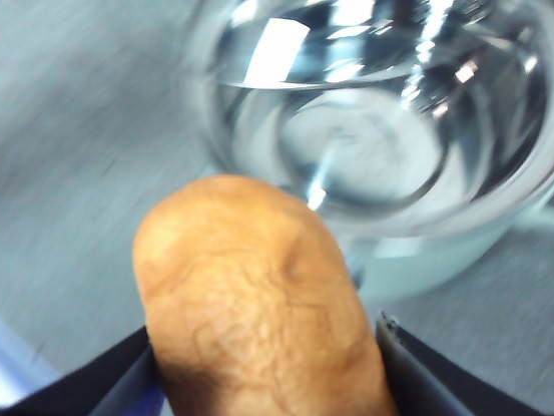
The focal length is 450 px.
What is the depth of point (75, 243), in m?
0.38
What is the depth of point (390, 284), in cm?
28.8
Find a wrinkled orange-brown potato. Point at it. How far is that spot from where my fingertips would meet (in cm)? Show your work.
Where the fingertips would meet: pixel (282, 326), depth ≈ 13.4 cm
Wrinkled orange-brown potato: pixel (265, 351), depth ≈ 8.7 cm
Forward = object depth − fingertip depth = 8.7 − 13.4 = -4.7 cm
Right of the fingertips ≈ -0.3 cm
Down from the fingertips ≈ -0.4 cm
Distance = √(forward² + right² + down²) = √((-4.7)² + (-0.3)² + (-0.4)²) = 4.7 cm
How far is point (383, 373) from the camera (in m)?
0.10
